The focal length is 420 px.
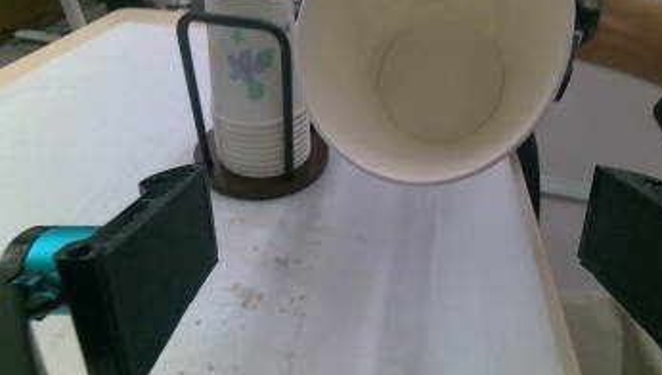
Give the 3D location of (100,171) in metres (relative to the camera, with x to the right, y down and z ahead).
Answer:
(-0.180, -0.013, 0.336)

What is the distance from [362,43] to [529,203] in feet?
0.760

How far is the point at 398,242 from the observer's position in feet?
0.918

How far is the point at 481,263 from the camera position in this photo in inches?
10.50

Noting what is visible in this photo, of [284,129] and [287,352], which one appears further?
[284,129]

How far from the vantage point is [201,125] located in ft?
0.983

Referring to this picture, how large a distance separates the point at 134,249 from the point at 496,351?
0.686ft

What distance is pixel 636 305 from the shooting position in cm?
7.6

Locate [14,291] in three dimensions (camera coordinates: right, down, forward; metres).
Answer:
(-0.046, 0.015, 0.064)

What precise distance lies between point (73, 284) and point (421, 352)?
194mm

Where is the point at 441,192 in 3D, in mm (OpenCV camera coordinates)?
(87, 4, 321)

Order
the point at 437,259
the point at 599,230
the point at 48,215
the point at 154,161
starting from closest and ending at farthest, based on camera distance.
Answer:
the point at 599,230, the point at 437,259, the point at 48,215, the point at 154,161

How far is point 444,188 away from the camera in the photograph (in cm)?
32.4

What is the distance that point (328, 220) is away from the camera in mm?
296

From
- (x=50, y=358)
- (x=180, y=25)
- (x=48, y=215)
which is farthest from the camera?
(x=48, y=215)

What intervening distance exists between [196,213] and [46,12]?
9.119ft

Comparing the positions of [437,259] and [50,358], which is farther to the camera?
[437,259]

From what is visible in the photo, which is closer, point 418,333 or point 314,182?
point 418,333

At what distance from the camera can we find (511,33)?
13.4 centimetres

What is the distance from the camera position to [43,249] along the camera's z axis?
74 mm

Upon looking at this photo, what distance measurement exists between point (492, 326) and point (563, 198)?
1116mm

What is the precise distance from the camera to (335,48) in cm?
12.9

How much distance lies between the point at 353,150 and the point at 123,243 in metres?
0.063
